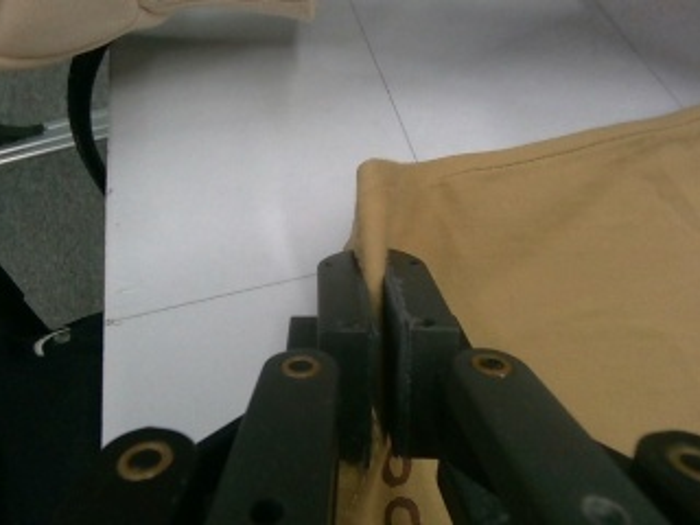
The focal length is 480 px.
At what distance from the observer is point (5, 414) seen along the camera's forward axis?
0.694 feet

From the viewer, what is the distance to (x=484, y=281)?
0.123m

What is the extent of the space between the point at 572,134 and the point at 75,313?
2.962 feet

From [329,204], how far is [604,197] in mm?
81

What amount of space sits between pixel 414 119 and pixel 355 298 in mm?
105

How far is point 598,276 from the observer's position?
0.393 feet

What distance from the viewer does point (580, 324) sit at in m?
0.110

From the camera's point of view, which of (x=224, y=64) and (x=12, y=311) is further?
(x=12, y=311)

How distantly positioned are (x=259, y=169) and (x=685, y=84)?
0.153 metres

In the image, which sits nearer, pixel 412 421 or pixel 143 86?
pixel 412 421

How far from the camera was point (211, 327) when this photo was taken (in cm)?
13.7

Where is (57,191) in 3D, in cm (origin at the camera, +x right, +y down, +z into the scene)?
(-62.0, -15.1, 97.0)

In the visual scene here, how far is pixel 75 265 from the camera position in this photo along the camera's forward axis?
889 millimetres

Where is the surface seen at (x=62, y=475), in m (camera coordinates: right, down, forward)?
(-0.125, 0.093, 0.199)

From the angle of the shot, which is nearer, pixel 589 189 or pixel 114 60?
pixel 589 189

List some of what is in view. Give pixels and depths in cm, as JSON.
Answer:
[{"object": "fabric", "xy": [602, 252], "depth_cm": 12.5}]

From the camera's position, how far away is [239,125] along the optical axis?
173 millimetres

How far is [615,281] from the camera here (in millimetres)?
119
